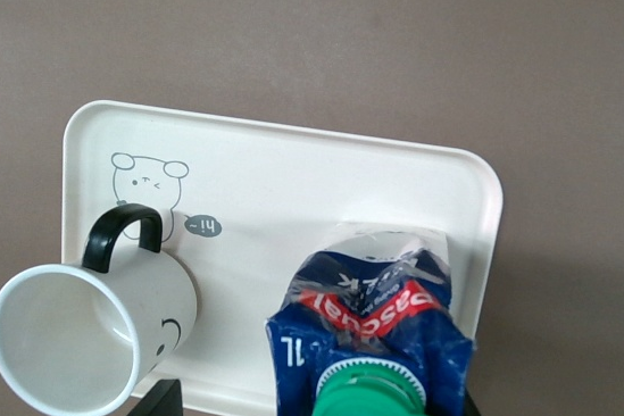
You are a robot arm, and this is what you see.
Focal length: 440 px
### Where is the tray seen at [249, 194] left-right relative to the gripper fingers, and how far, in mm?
left: 56 mm

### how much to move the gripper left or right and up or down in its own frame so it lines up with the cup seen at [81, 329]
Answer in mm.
left: 177 mm, then down: 26 mm

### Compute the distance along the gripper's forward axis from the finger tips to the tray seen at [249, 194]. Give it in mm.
~160 mm

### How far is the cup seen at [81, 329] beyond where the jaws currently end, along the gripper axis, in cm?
~14.8 cm

